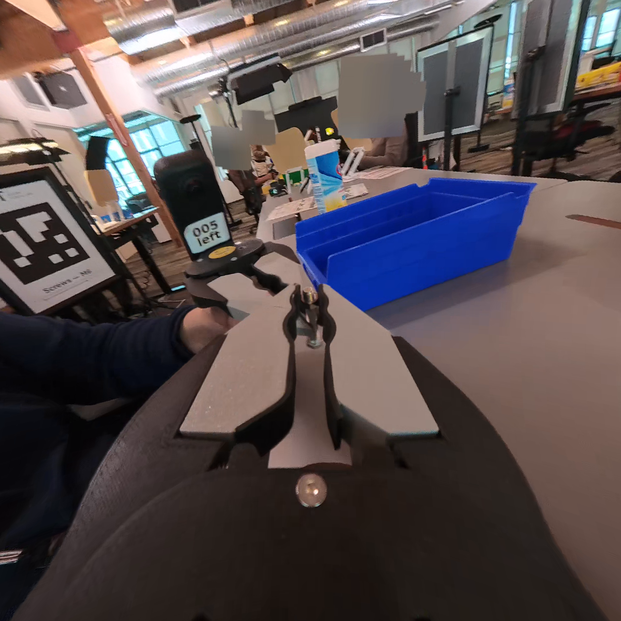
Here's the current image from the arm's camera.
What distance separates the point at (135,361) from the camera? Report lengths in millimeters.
about 372 mm
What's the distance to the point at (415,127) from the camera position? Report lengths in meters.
about 1.850 m
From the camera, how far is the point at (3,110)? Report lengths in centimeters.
about 353.2 cm
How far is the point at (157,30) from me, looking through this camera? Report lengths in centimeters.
about 325.1 cm
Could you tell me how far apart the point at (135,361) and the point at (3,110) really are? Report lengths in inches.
about 226.3 in
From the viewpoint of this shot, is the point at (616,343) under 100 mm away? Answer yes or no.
no
